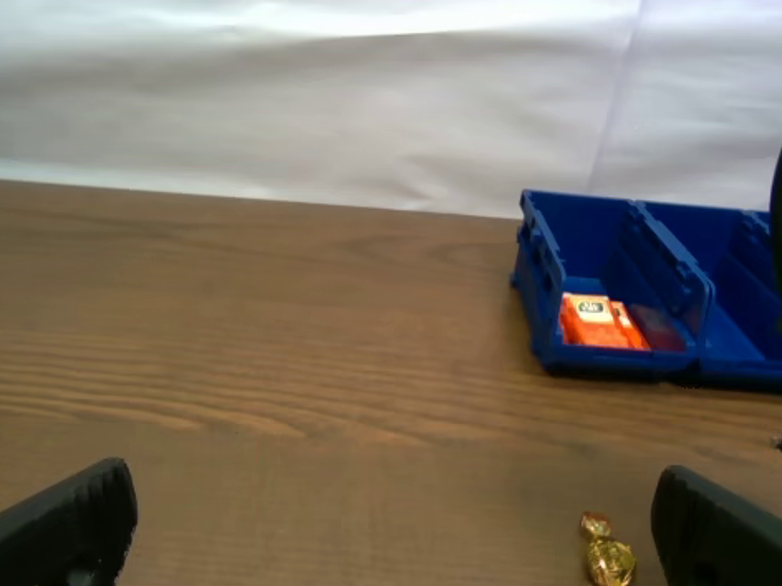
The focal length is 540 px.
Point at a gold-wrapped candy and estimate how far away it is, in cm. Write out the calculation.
Pixel: (605, 555)
Edge pixels: (586, 556), (632, 549)
Apparent size = sqrt((632 - 586)^2 + (556 - 549)^2) = 47 px
True size: about 2.2 cm
Depth = focal length * true size / apparent size = 540 * 2.2 / 47 = 25.3 cm
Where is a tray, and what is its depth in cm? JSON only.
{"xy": [592, 358], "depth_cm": 36.4}
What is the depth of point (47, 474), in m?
0.288
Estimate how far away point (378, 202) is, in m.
0.612
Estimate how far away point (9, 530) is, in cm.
7.2
